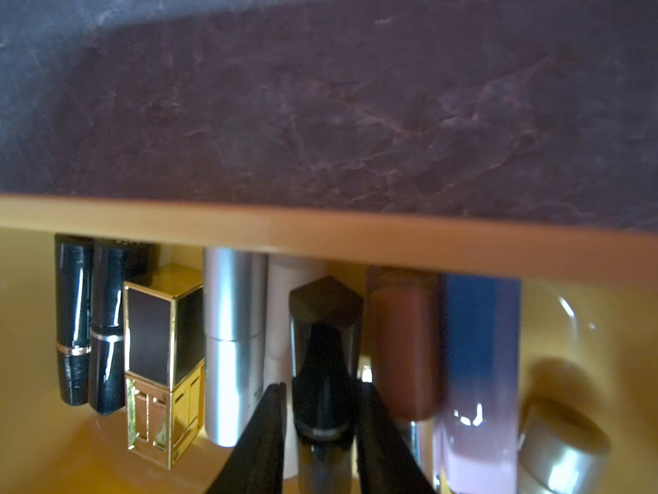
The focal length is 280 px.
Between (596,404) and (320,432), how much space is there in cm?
9.1

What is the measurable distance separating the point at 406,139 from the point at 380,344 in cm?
6.4

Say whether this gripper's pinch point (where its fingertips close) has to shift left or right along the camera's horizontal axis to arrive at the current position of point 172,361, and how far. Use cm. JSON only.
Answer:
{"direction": "left", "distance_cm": 5.5}

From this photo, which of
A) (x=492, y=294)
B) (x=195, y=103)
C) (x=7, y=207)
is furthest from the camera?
(x=195, y=103)

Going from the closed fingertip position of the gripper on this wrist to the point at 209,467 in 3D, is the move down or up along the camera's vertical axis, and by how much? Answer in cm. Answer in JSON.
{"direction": "down", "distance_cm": 5.7}

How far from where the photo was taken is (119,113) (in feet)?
0.373

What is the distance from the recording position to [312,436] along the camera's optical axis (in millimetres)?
78

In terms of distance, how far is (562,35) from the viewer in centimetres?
8.1

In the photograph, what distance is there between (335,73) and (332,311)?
7.4 cm

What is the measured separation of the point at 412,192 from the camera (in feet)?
0.321

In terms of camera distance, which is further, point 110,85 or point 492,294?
point 110,85

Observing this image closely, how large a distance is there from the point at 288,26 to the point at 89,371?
0.155 metres

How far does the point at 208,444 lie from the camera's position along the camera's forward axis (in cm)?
14.0

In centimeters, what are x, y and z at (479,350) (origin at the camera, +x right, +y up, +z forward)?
(4.2, -2.7, 7.9)

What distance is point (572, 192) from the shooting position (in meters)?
0.089

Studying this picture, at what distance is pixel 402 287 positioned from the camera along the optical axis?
8.5 centimetres

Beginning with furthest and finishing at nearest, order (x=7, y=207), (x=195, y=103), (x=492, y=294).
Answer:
(x=195, y=103) → (x=492, y=294) → (x=7, y=207)

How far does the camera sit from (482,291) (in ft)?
0.251

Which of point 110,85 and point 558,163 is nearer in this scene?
point 558,163

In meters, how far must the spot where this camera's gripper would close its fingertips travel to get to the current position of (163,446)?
0.074

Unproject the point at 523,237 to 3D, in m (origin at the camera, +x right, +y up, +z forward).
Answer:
(0.023, 0.001, 0.033)

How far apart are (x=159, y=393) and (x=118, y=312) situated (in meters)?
0.034

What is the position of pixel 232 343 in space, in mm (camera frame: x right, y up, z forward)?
(-34, -31, 96)

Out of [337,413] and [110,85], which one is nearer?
[337,413]

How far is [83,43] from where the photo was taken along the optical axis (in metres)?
0.110

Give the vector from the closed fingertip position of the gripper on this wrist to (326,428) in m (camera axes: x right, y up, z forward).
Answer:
(0.003, 0.003, -0.020)

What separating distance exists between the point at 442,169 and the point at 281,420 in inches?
3.56
